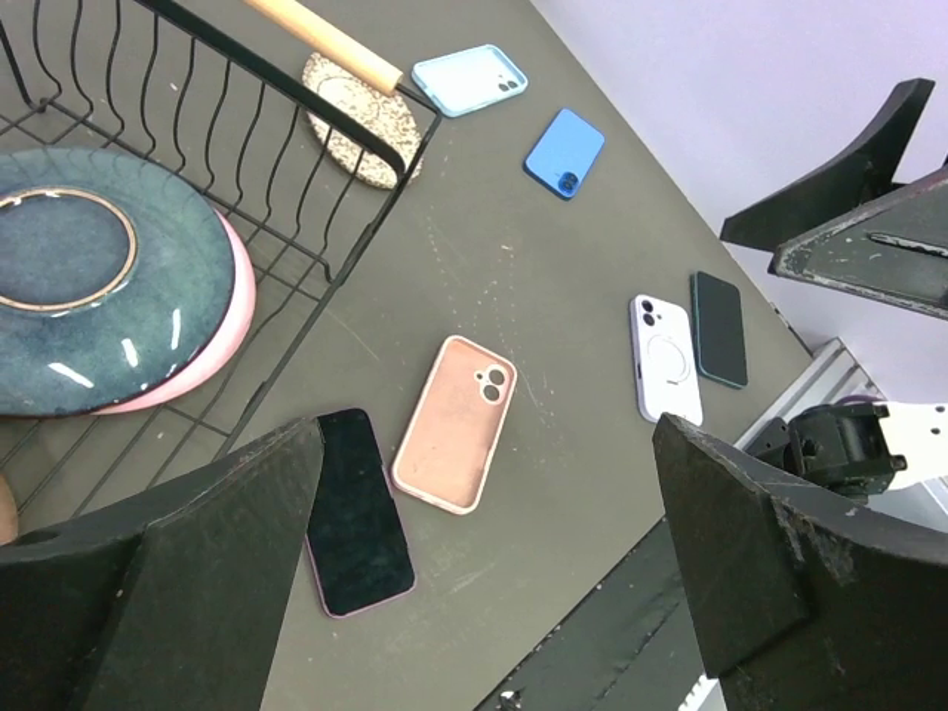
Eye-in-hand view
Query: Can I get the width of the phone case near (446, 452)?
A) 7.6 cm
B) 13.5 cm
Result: A) 7.6 cm
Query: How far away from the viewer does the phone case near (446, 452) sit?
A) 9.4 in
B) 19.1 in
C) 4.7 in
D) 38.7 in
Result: B) 19.1 in
